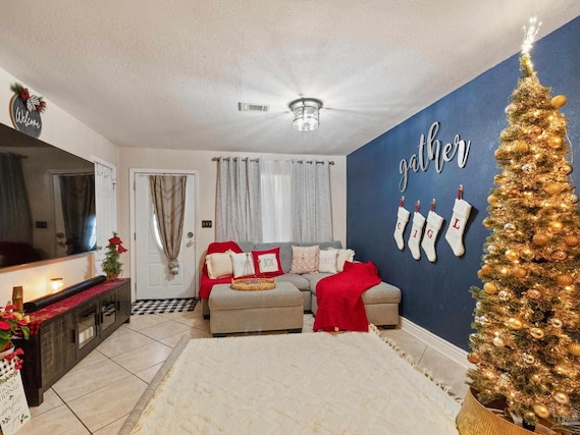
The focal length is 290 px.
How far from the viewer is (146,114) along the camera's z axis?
2.92 metres

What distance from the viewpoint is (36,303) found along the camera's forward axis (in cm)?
203

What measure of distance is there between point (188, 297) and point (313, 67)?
3654 mm

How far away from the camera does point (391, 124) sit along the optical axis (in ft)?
11.1

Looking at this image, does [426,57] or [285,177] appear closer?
[426,57]

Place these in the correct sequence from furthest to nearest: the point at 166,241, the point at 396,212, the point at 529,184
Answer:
the point at 166,241 → the point at 396,212 → the point at 529,184

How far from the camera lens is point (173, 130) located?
136 inches

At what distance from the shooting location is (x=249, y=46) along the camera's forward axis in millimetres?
1841

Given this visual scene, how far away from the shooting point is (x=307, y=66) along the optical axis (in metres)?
2.08

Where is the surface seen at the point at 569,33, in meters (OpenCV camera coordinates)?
(1.59, -1.05, 1.73)

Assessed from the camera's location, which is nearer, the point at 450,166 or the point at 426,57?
the point at 426,57

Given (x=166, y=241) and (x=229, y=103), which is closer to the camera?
(x=229, y=103)

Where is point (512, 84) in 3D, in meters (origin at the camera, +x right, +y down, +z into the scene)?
(1.50, -0.91, 2.04)

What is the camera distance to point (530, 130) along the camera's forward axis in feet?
4.56

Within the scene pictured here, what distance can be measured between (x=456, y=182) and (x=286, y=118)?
1709 millimetres

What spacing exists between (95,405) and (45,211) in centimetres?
147

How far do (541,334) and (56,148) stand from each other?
341cm

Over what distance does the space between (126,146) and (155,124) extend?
46.4 inches

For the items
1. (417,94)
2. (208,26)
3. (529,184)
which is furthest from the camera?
(417,94)

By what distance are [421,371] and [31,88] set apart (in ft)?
12.6

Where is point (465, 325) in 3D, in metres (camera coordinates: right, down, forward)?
(1.40, 0.87, 2.40)

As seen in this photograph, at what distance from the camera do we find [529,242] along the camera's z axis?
139 cm

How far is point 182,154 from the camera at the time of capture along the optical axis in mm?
4335
